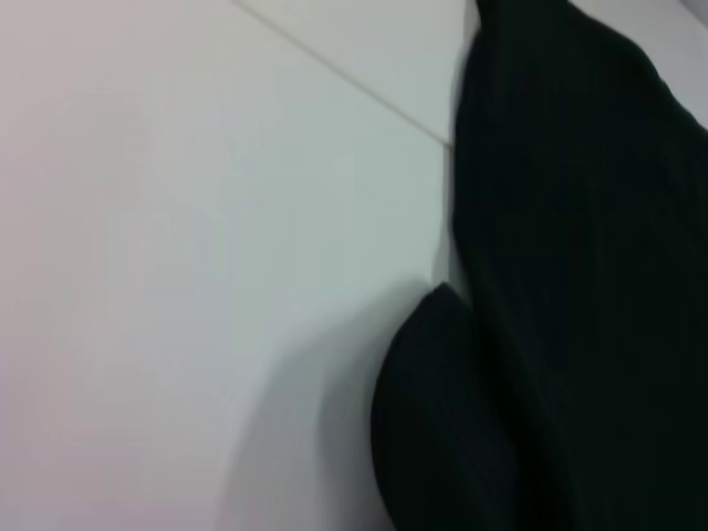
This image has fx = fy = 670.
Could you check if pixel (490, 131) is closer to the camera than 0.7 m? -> yes
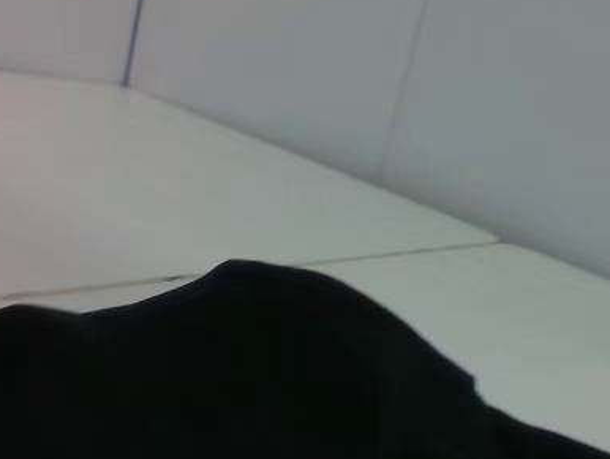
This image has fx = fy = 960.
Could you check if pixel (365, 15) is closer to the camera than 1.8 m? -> yes
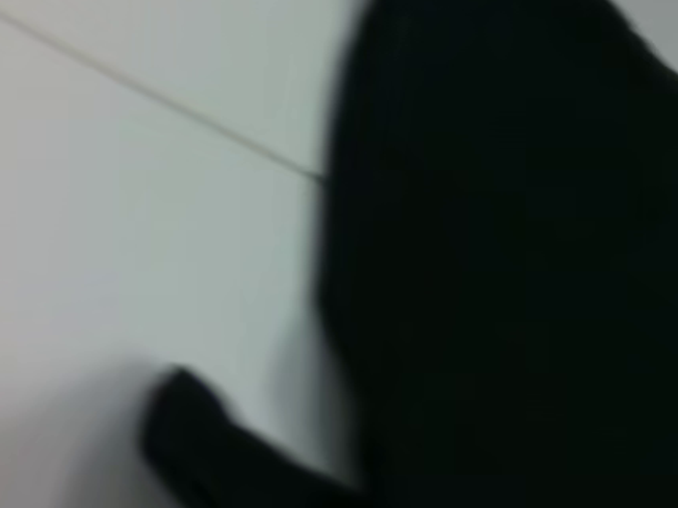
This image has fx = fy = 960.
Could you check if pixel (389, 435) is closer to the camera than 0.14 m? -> no
